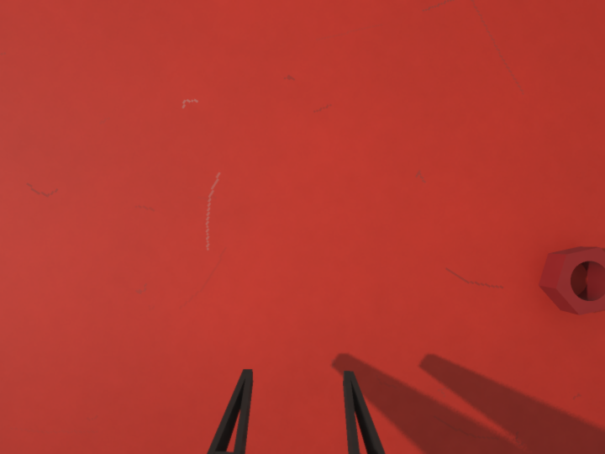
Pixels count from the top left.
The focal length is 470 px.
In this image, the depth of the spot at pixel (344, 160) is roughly 153 mm.
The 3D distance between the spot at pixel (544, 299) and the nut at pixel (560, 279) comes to 13 mm.
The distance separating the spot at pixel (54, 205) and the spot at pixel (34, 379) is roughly 55 mm.
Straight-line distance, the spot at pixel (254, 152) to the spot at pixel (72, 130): 58 mm.
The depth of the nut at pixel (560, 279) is 145 mm.
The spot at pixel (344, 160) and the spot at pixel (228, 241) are 46 mm apart.
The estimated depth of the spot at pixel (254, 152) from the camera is 152 mm.
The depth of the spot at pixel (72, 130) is 149 mm.
